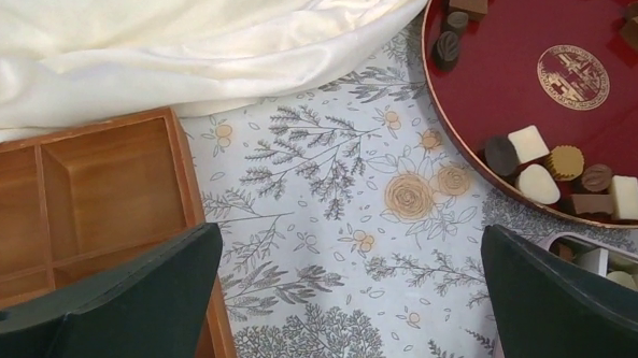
If the image is split into two equal columns numbered 0 and 1 from the right, which holds the cream cloth at (170, 17), column 1 or column 0?
Answer: column 1
If a curtain were drawn across the photo starting from the left edge, would the cream cloth at (170, 17) be hidden before the centre is?
Answer: yes
